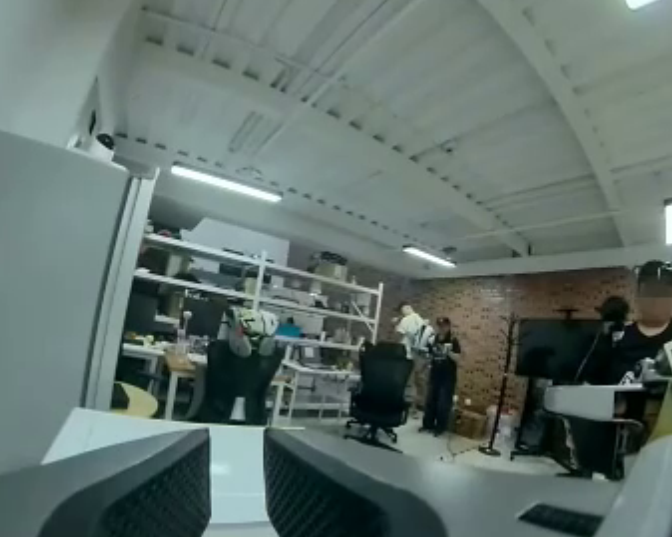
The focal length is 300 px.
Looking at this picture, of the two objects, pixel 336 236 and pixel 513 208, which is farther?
pixel 336 236

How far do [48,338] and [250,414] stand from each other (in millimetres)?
1683

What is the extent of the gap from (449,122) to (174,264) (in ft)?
10.16

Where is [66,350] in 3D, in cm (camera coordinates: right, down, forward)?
(-50.3, 16.2, 41.4)

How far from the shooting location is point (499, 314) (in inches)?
188.04

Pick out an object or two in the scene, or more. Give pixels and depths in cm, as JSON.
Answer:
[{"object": "microwave", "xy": [228, 470], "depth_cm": 34.5}]

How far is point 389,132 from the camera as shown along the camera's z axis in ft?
8.59

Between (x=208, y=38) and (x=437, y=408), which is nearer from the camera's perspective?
(x=208, y=38)

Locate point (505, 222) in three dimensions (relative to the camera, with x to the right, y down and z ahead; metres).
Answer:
(2.326, -0.613, 4.108)

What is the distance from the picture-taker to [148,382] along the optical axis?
206.7cm

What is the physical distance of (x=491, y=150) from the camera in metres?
2.67

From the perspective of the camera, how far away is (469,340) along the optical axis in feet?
16.38

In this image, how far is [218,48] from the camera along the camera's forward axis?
5.603 ft

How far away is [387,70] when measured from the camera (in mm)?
1934

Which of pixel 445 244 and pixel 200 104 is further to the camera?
pixel 445 244

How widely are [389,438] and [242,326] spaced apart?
9.274 ft

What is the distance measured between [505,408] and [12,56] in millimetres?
5880

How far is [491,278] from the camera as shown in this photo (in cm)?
501.5
